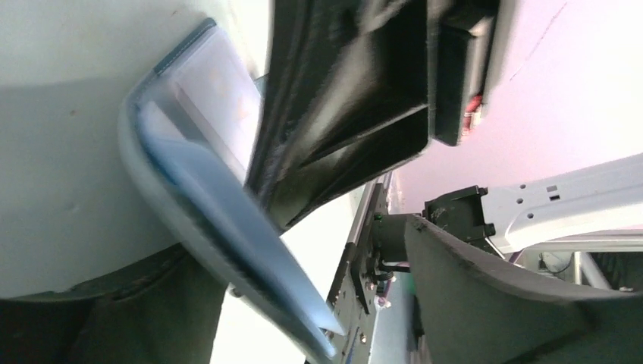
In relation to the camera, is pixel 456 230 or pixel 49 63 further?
pixel 456 230

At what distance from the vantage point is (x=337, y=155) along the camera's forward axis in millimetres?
121

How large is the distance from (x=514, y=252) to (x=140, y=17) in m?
0.377

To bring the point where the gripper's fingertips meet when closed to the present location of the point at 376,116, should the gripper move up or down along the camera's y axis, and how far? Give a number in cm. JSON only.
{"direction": "up", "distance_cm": 4.1}

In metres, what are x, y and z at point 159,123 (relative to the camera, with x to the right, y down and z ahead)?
(-0.064, -0.024, 0.128)

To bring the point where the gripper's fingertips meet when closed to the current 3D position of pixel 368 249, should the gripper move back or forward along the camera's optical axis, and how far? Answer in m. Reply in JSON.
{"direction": "forward", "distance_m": 0.237}

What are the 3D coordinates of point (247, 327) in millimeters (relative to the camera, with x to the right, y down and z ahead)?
(-40, 77, 173)

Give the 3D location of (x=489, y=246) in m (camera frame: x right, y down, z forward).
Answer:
(0.173, 0.065, 0.336)

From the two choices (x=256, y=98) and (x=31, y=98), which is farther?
(x=256, y=98)

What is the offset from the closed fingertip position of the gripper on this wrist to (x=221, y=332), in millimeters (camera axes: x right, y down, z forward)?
(-47, 53, 5)

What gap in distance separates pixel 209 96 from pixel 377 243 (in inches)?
11.81

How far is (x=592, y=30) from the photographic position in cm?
51.0

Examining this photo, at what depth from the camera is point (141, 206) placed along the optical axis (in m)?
0.119

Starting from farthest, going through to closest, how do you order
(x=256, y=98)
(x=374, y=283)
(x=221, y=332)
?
(x=374, y=283) → (x=256, y=98) → (x=221, y=332)

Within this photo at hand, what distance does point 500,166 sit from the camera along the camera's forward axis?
2.151 ft

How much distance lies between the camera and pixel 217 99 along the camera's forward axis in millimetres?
165

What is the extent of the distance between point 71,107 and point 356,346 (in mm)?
314

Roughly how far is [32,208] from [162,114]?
57 mm

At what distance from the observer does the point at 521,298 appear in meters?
0.062

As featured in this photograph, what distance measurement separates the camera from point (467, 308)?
8.6cm

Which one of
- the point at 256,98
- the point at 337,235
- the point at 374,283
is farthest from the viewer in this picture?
the point at 374,283

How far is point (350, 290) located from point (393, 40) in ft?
0.910

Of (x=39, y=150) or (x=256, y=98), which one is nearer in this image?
(x=39, y=150)

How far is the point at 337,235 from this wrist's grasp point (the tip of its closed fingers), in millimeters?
173

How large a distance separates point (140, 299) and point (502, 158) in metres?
0.703

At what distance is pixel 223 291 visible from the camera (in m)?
0.130

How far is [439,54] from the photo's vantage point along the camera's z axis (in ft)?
0.326
